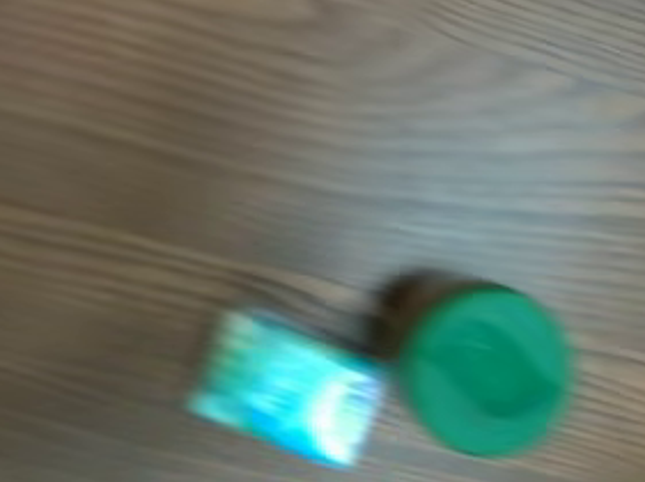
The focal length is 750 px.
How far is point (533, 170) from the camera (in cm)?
35.8
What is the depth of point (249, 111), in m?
0.339
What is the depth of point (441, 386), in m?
0.278
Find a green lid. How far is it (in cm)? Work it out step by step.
Location: (483, 366)
Opposite edges: (450, 295), (526, 447)
Apparent span = √((526 - 450)² + (447 - 295)²) = 170 px
Actual span ≈ 6.5 cm
Depth = focal length · actual span / apparent span = 750 · 6.5 / 170 = 28.7 cm
